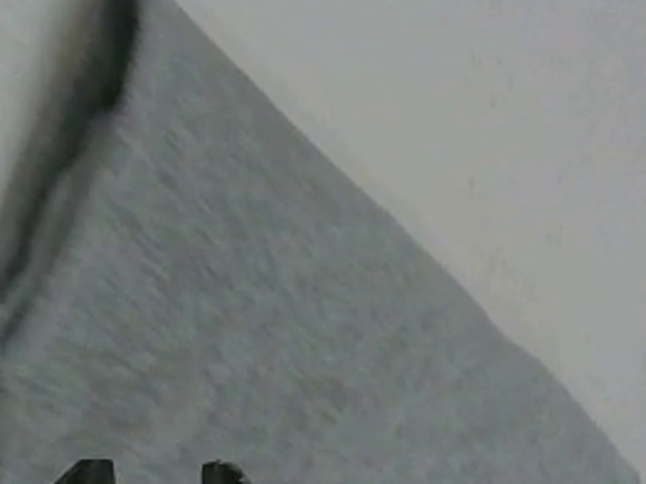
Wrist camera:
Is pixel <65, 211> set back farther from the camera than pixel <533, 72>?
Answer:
no
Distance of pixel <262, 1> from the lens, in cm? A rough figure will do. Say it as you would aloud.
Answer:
twenty-nine centimetres
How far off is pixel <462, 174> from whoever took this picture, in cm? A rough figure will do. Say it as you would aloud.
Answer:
thirty-nine centimetres
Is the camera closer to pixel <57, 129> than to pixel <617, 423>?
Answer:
yes
